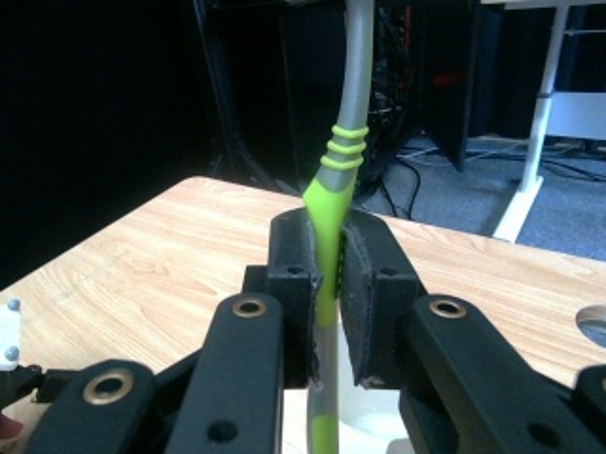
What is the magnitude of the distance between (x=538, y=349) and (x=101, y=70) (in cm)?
124.5

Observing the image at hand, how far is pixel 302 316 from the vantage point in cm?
7.8

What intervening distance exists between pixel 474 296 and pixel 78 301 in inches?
15.35

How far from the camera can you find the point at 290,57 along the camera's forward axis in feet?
5.18

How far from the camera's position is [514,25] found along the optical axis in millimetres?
1804

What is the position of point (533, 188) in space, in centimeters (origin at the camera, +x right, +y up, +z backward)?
(86.1, 14.6, -157.9)

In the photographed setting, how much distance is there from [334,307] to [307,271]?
3.1 centimetres

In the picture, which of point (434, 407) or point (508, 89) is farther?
point (508, 89)

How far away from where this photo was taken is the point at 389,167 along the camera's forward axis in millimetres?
1960

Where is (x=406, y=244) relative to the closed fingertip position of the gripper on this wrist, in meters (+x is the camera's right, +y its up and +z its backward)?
(0.105, -0.013, -0.329)

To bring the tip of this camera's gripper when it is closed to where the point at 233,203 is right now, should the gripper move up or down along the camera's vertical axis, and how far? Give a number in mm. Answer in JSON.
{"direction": "up", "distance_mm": 39}

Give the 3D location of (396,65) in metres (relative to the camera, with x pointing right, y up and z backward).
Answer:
(0.435, 0.756, -1.938)

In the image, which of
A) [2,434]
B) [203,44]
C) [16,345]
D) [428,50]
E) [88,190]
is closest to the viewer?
[16,345]

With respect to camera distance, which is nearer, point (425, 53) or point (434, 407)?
point (434, 407)

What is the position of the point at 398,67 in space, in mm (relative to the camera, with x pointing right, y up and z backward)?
(445, 748, -1942)

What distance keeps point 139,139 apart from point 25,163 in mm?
375

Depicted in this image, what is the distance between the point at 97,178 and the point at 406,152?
1445 mm

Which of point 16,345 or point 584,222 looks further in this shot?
point 584,222

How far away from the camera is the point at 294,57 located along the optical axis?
1.58 metres

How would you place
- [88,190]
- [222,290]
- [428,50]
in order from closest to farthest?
1. [222,290]
2. [88,190]
3. [428,50]

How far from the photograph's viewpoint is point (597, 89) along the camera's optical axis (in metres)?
1.64

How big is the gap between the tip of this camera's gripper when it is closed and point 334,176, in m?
0.03

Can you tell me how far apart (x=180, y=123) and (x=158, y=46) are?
0.27m

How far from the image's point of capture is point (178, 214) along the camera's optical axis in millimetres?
554

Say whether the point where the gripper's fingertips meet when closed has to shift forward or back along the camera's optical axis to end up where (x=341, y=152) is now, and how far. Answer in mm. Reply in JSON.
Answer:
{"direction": "back", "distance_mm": 20}

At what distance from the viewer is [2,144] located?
0.94 metres

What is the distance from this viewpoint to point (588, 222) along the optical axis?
140.8cm
